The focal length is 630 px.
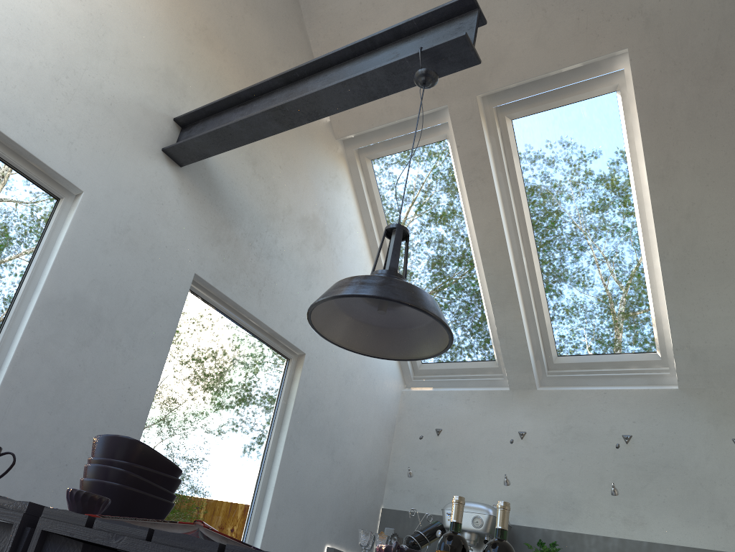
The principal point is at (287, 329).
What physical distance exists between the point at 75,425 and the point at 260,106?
63.4 inches

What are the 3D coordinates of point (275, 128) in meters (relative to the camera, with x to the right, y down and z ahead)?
(-0.05, -0.88, 2.74)

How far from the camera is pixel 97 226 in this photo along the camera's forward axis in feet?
9.05

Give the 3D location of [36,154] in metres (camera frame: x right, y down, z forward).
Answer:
(-1.02, -0.71, 2.56)

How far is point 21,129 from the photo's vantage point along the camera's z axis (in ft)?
8.26

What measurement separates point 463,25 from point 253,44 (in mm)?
1787

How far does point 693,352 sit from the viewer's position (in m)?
3.50

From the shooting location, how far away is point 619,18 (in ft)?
10.3

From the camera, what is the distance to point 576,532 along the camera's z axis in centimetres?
359

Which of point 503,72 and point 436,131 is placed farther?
point 436,131

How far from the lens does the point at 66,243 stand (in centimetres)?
263

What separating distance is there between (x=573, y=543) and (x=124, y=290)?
2.82m

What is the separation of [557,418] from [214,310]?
226 centimetres

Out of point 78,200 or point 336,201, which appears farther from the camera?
point 336,201

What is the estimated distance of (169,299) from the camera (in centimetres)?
304

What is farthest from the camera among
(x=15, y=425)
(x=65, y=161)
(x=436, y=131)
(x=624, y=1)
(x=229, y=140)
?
(x=436, y=131)

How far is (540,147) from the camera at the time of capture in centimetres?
373

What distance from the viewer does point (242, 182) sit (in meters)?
3.52

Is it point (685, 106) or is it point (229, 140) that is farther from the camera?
point (685, 106)

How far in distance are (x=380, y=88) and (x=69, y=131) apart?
4.33 feet

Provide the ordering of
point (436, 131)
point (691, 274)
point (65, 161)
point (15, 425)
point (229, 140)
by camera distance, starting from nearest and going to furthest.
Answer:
point (15, 425) → point (65, 161) → point (229, 140) → point (691, 274) → point (436, 131)

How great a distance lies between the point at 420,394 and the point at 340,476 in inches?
38.9

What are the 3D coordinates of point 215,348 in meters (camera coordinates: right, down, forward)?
(-0.40, 0.10, 3.36)
